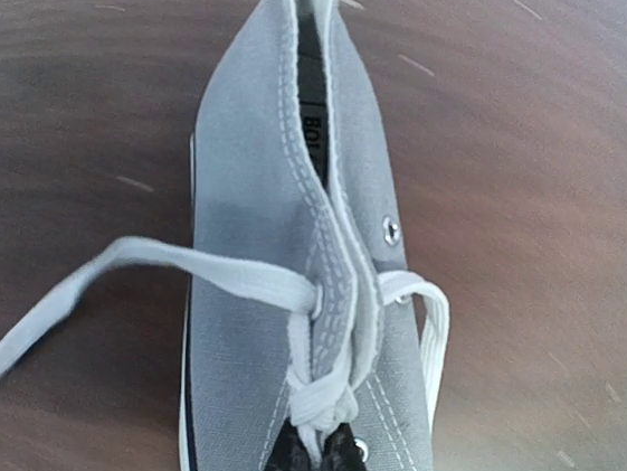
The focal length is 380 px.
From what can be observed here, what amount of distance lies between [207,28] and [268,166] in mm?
116

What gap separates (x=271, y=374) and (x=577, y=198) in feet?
0.609

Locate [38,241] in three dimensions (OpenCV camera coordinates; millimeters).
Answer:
(-117, 2, 131)

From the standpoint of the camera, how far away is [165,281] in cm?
13.6

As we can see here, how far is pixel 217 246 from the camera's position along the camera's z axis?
10.4 centimetres

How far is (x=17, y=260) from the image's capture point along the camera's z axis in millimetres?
128

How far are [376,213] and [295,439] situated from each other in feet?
0.201

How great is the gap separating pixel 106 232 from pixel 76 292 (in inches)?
1.09

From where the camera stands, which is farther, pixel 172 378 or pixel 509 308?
pixel 509 308

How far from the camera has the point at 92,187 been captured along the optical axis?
0.139 meters

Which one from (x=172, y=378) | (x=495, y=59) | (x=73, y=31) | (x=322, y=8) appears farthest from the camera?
(x=495, y=59)

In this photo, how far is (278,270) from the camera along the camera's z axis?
0.081m

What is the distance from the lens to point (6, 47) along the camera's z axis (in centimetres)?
14.6

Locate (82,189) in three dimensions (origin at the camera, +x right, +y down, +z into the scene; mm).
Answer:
(-98, -20, 138)

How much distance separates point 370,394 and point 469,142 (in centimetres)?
13.0

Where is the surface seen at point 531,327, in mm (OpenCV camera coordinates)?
(103, 43, 154)

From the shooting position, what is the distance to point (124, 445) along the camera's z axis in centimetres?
12.1

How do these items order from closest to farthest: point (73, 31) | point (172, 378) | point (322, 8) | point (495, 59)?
point (322, 8) < point (172, 378) < point (73, 31) < point (495, 59)

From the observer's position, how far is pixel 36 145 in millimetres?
139

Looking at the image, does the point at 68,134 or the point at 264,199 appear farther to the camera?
the point at 68,134

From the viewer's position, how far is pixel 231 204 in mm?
101

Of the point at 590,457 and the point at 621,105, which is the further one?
the point at 621,105

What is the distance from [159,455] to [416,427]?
0.099 meters
